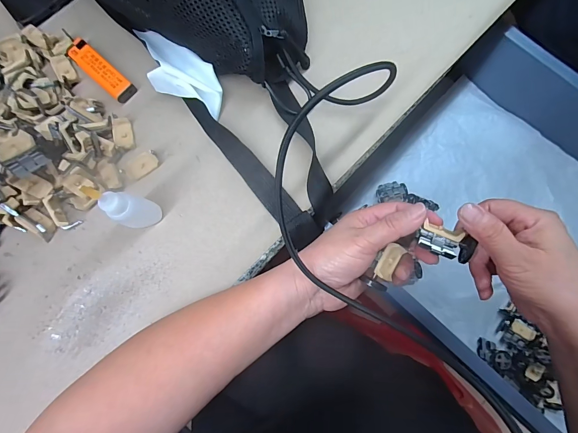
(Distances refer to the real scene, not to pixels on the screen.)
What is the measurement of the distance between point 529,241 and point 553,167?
43.7 cm

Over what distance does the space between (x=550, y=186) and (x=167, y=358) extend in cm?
64.0

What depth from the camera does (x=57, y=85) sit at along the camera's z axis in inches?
12.90

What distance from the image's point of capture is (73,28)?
34.5cm

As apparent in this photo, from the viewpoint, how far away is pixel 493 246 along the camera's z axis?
0.776 feet

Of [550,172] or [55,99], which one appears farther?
[550,172]

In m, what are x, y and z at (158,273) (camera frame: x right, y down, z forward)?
(-0.122, 0.053, 0.303)

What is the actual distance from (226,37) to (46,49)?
208 mm

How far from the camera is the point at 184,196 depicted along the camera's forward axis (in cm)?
31.7

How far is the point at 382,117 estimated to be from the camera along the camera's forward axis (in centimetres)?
31.4

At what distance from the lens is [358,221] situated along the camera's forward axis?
0.28 metres

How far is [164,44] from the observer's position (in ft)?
1.10

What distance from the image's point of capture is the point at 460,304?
20.32 inches

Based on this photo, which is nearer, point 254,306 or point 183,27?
point 254,306

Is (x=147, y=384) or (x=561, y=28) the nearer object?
(x=147, y=384)

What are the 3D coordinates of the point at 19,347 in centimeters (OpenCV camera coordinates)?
(-24.7, 12.1, 29.8)

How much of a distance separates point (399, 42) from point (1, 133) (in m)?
0.41

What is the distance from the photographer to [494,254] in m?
0.24

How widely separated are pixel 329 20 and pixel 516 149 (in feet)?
1.43

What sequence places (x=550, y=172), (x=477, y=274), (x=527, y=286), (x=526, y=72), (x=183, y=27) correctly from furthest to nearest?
1. (x=550, y=172)
2. (x=526, y=72)
3. (x=183, y=27)
4. (x=477, y=274)
5. (x=527, y=286)

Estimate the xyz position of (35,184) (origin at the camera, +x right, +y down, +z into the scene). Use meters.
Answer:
(-0.238, -0.030, 0.305)

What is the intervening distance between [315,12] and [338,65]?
0.196ft

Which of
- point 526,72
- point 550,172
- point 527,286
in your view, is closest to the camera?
point 527,286
